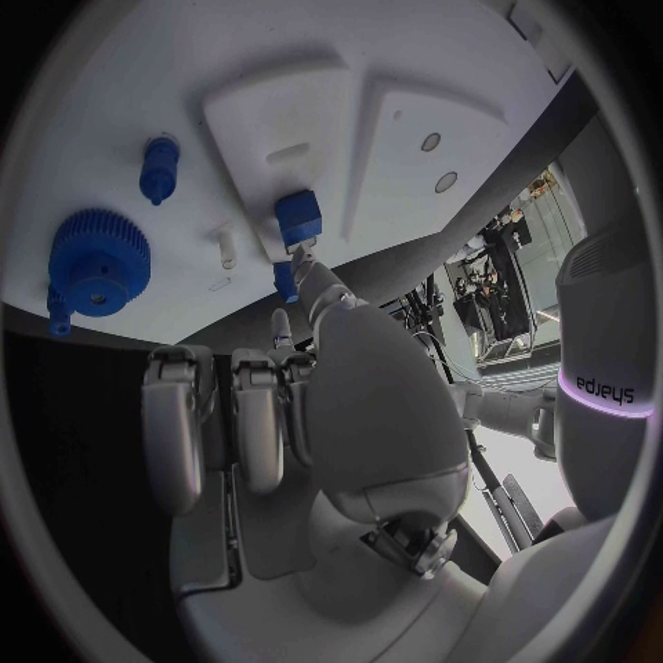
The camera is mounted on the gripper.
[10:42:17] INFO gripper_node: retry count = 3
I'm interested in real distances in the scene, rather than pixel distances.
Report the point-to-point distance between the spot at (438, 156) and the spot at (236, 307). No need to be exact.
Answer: It's about 21 centimeters.
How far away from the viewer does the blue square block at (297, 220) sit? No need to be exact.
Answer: The camera is 8 centimeters from the blue square block at (297, 220).
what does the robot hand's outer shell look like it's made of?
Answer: grey plastic or metal
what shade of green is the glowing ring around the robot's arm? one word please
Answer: purple
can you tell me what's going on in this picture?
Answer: a grey robot hand is reaching toward a small blue block on a white surface, with a blue gear and other blue parts nearby.
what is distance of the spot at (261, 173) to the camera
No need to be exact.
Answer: 7 centimeters.
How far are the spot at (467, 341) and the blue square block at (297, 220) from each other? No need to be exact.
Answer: Estimated: 361 centimeters.
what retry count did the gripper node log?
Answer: the gripper node logged a retry count of 3.
